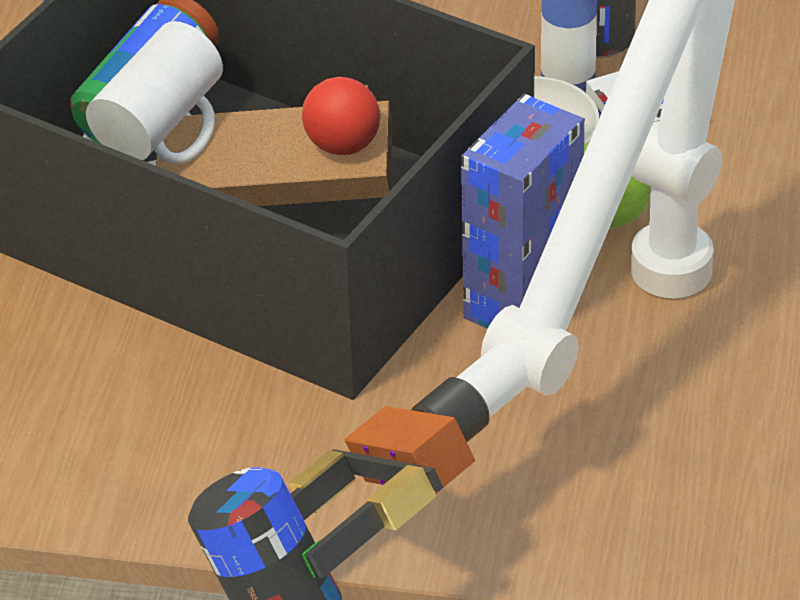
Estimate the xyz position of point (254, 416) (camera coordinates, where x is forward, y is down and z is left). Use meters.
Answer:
(2.833, 0.096, 0.120)

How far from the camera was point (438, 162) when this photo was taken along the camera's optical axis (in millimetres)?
2825

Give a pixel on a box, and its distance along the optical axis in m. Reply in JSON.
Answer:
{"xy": [514, 201], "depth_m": 2.786}

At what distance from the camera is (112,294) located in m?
2.937

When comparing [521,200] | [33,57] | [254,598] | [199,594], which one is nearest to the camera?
[254,598]

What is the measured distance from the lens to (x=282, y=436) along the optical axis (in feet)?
9.235

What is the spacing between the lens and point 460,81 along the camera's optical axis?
298.0 cm

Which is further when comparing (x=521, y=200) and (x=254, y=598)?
(x=521, y=200)

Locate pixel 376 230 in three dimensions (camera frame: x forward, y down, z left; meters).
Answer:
(2.766, -0.056, 0.019)

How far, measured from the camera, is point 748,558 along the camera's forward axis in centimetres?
270.3

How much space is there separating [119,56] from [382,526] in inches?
24.25

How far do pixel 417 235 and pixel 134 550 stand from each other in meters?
0.358

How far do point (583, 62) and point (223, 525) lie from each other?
76.6 centimetres

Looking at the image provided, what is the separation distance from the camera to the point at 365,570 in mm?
2703

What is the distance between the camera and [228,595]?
8.379ft

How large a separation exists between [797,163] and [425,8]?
0.371 m

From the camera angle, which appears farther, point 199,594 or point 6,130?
point 199,594

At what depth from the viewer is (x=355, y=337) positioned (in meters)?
2.803
